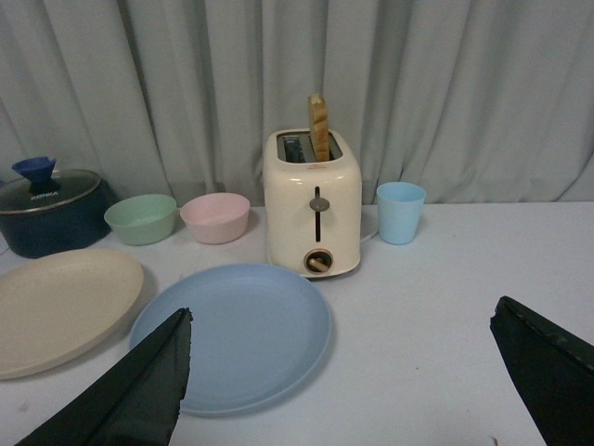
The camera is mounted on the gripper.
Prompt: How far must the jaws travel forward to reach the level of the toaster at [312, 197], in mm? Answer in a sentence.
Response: Measured along the approach axis, the fingertips are short of the toaster at [312, 197] by 336 millimetres.

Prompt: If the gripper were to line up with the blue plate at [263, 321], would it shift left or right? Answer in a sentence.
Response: The side of the gripper that the blue plate at [263, 321] is on is the left.

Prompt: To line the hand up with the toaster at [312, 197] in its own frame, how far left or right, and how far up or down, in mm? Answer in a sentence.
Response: Aligning the claw with the toaster at [312, 197] in the end effector's frame takes 9 millimetres right and 126 millimetres down.

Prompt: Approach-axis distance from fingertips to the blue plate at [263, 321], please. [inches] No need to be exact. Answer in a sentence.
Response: In the gripper's forward direction, the gap from the tips to the blue plate at [263, 321] measures 10 inches.

